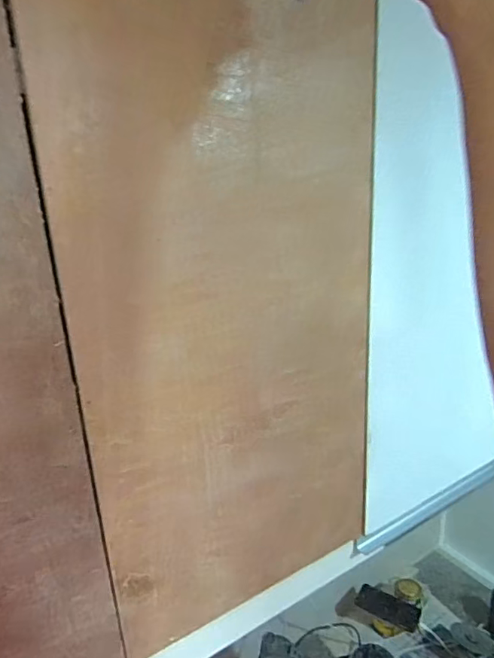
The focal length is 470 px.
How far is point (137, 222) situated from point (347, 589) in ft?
4.323

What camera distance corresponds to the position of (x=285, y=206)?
1.666 ft

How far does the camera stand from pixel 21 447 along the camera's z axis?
1.378 ft

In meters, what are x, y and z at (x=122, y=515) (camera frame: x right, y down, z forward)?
(-0.132, 0.197, 0.499)

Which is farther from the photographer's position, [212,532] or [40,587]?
[212,532]

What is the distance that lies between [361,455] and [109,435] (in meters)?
0.377

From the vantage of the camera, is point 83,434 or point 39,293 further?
point 83,434

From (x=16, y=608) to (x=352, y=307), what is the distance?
0.487 meters

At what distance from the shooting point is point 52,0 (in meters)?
0.360

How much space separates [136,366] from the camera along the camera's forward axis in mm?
461

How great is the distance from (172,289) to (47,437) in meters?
0.179

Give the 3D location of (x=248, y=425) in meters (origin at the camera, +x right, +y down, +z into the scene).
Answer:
(0.001, 0.114, 0.557)

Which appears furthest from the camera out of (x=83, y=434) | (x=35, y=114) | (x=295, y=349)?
(x=295, y=349)

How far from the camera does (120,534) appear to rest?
50.4 centimetres

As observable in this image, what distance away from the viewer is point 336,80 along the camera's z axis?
49.7cm

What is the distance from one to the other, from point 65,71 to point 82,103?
0.97 inches

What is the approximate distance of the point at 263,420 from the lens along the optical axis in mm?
569

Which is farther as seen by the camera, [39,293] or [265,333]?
[265,333]

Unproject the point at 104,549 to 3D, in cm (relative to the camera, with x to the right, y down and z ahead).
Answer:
(-15.0, 23.1, 49.6)

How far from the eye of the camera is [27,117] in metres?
0.370

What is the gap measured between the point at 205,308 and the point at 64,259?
14.4 cm

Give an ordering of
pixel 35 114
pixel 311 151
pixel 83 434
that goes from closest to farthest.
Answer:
pixel 35 114
pixel 83 434
pixel 311 151

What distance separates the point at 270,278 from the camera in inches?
20.66
